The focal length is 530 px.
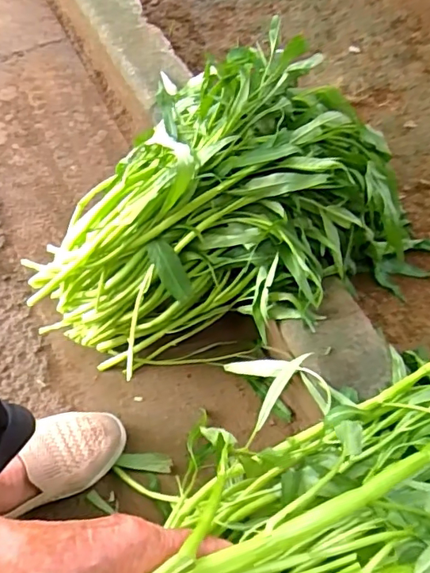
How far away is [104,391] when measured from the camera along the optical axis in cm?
68.9

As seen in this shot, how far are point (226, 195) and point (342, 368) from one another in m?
0.23

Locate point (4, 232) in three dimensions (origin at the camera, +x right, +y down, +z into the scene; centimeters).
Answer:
(-33.1, -8.5, 81.6)

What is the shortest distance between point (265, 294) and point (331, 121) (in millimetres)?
210

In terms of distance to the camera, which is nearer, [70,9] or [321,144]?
[321,144]

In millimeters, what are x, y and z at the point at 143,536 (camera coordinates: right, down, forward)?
(-32, 111, 235)

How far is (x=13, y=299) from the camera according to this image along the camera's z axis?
75.5cm

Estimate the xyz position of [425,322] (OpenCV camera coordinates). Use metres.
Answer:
(0.271, 0.046, 0.690)

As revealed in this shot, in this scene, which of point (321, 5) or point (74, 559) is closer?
point (74, 559)

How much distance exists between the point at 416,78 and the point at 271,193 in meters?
0.51

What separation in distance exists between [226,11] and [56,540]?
1008 millimetres

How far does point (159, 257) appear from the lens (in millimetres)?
601

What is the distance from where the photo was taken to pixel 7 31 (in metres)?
1.07

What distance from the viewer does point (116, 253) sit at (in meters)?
0.61

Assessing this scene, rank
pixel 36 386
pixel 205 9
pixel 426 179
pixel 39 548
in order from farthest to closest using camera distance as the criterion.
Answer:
pixel 205 9
pixel 426 179
pixel 36 386
pixel 39 548

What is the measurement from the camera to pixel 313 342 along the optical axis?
0.59 meters

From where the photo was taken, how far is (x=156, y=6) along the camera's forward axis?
0.99 meters

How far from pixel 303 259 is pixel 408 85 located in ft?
1.66

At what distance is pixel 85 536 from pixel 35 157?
2.600ft

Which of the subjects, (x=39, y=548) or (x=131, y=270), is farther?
(x=131, y=270)

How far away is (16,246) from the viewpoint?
804mm

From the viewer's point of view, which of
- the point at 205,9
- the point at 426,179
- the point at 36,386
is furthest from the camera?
the point at 205,9

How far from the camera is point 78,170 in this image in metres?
0.89
